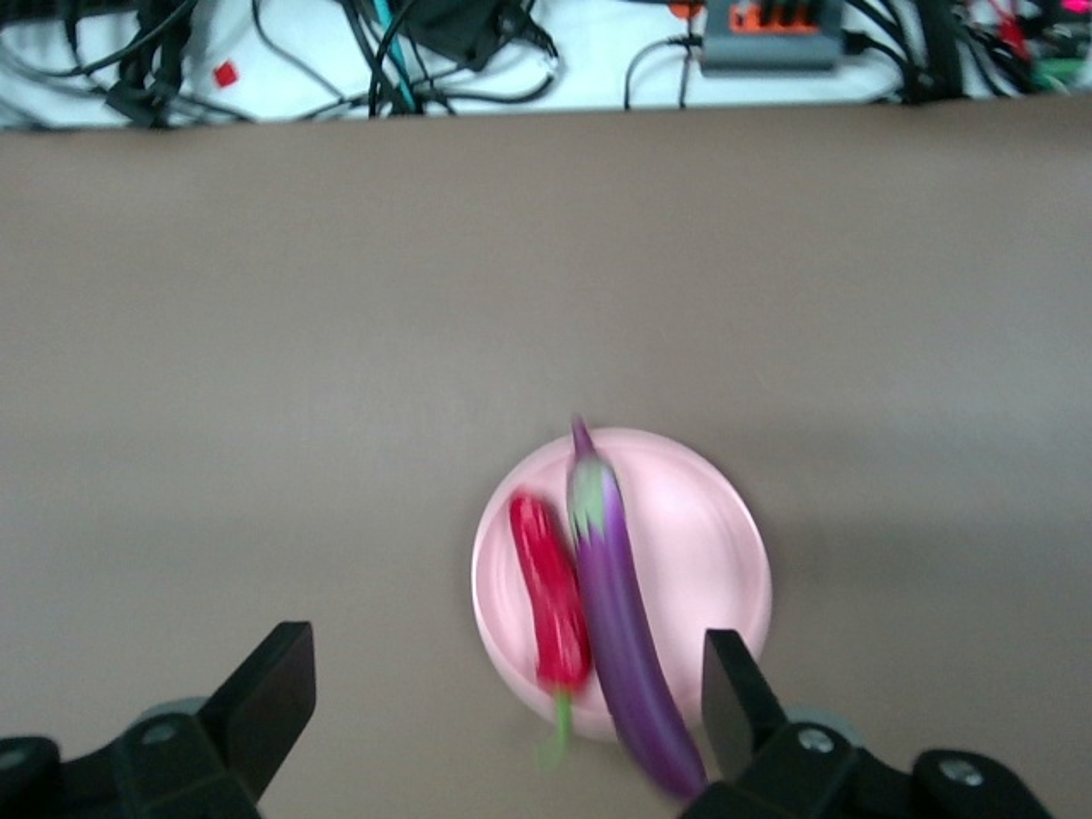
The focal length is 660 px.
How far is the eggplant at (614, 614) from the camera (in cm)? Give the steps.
Actual size: about 3.8 cm
Edge pixels: (587, 623), (644, 606)
Apparent size = sqrt((644 - 587)^2 + (623 - 606)^2) = 59 px
Distance = focal length * actual size / apparent size = 660 * 3.8 / 59 = 42.5 cm
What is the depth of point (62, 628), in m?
0.519
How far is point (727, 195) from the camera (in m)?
0.471
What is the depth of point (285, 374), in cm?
50.5
